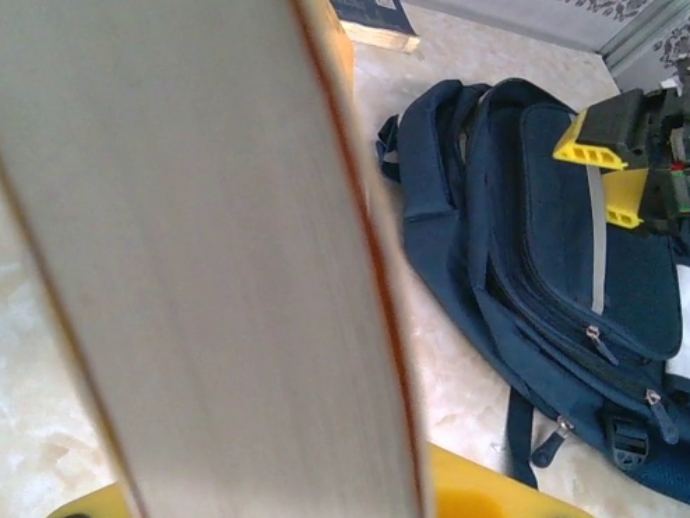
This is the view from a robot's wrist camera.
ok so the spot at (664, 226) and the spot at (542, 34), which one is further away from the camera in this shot spot at (542, 34)
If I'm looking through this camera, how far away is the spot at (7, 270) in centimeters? 30.3
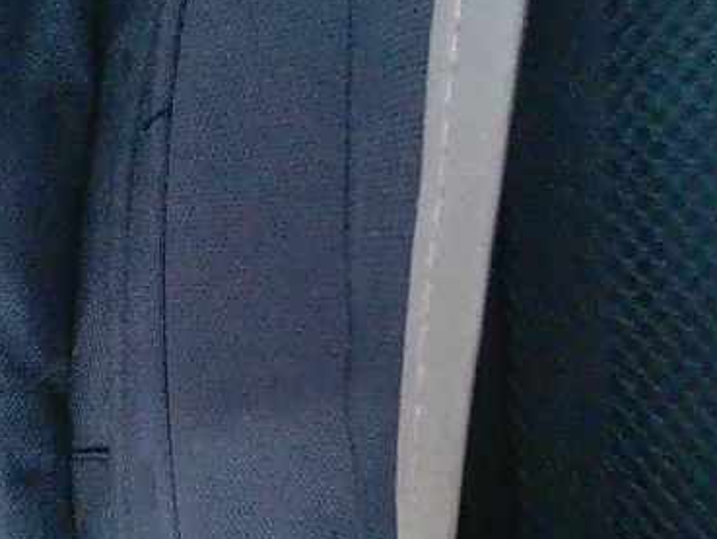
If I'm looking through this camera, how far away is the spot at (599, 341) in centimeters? 8.4
